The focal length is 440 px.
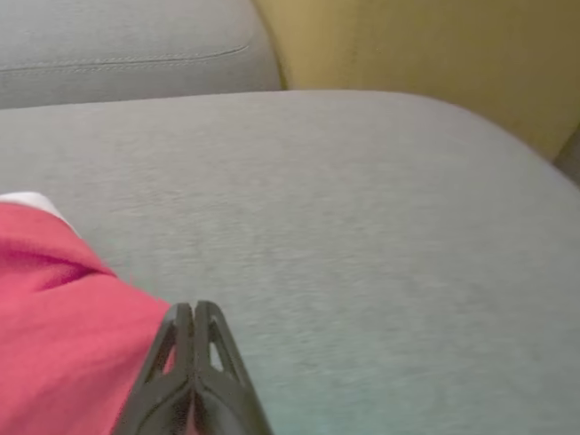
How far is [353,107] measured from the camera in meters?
0.322

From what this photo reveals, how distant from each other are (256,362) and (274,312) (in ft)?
0.078

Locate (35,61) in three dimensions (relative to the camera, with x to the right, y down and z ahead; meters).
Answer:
(-0.234, -0.148, 0.388)

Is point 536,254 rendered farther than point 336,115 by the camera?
No

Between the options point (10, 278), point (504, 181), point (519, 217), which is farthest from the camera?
point (504, 181)

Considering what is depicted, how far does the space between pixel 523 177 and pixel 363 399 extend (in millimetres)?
190

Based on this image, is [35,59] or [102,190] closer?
[102,190]

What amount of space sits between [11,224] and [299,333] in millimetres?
108

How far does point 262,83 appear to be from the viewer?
18.94 inches

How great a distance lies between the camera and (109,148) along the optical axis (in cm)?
23.5

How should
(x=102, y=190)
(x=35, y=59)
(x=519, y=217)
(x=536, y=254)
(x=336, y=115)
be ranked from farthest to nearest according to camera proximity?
1. (x=35, y=59)
2. (x=336, y=115)
3. (x=519, y=217)
4. (x=536, y=254)
5. (x=102, y=190)

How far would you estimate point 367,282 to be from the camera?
0.617 ft

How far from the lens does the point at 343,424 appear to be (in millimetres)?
139

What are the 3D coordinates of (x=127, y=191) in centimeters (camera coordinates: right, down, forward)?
(-7.8, -1.4, 20.6)

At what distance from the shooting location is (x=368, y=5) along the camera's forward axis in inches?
16.04

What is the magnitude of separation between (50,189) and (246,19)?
0.361 m

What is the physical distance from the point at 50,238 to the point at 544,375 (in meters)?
0.180

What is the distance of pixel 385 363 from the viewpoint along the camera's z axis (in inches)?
6.29

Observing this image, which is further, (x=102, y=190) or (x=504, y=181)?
(x=504, y=181)

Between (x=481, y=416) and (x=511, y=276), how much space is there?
7.5 centimetres

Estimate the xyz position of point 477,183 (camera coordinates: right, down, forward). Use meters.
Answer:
(0.098, -0.017, 0.266)

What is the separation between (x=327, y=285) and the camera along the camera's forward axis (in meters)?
0.182

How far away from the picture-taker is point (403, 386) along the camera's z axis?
0.508ft
